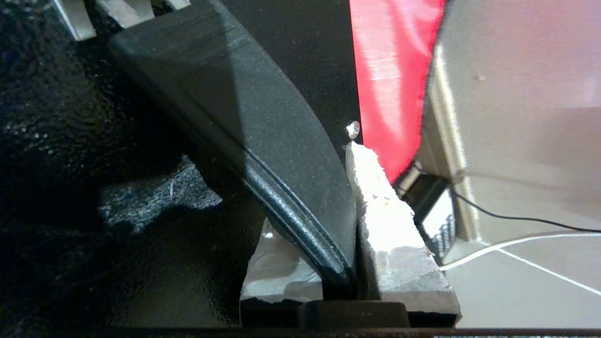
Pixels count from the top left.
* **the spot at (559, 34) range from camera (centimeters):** 26.2
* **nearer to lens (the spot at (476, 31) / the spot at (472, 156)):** spot at (476, 31)
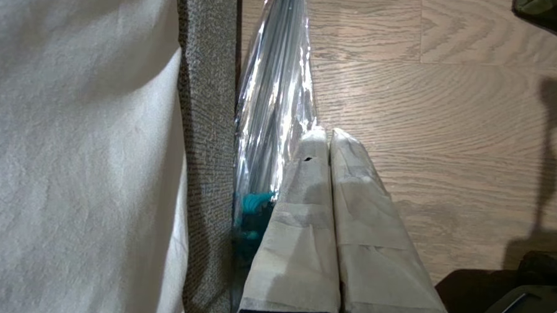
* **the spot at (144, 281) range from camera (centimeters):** 18.1
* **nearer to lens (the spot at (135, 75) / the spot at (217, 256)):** spot at (135, 75)
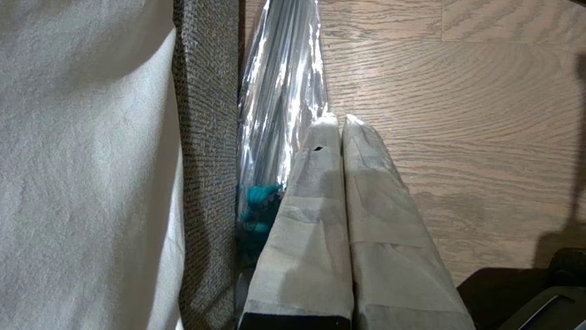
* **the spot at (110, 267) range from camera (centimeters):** 15.9
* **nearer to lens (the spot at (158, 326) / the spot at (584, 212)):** spot at (158, 326)
